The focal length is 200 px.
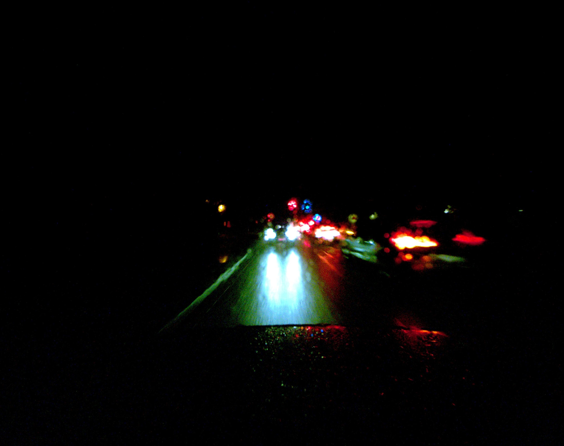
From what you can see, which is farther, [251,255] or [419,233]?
[251,255]

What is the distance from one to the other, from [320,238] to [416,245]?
929 centimetres

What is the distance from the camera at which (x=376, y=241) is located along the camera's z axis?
5.86 metres

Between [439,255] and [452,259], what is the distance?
1.03 ft

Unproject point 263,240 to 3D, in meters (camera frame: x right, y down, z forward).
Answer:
(-1.80, 1.40, 17.79)

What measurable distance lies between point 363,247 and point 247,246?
9611 millimetres

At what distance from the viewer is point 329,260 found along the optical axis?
8.67m

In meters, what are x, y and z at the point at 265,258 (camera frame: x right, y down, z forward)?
(-0.86, 1.62, 9.64)

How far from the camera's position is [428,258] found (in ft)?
13.7

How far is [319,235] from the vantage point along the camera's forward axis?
1362 centimetres

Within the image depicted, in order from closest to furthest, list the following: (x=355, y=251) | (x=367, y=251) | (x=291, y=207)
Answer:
(x=367, y=251) < (x=355, y=251) < (x=291, y=207)

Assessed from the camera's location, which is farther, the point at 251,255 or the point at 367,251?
the point at 251,255

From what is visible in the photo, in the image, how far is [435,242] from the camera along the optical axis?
4.18 m

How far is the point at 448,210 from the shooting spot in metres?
59.0

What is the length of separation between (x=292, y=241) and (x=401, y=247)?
1043 centimetres

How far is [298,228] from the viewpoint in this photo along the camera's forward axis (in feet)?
103

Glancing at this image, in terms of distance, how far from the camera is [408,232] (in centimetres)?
488

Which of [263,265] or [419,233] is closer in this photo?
[419,233]

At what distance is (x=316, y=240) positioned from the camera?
13.6 metres

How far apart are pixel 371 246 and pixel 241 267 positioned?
4.86 m

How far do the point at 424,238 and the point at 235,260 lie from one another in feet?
22.5

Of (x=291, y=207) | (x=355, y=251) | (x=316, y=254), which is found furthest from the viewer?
(x=291, y=207)

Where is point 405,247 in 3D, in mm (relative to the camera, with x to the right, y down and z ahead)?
(2763, 497, 4493)
